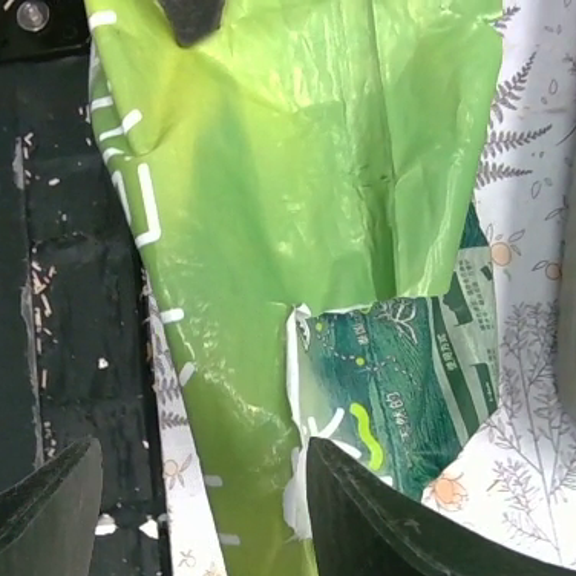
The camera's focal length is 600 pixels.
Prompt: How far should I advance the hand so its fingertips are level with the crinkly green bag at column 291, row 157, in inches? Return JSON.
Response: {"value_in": 3}

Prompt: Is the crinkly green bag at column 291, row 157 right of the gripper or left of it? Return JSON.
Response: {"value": "right"}

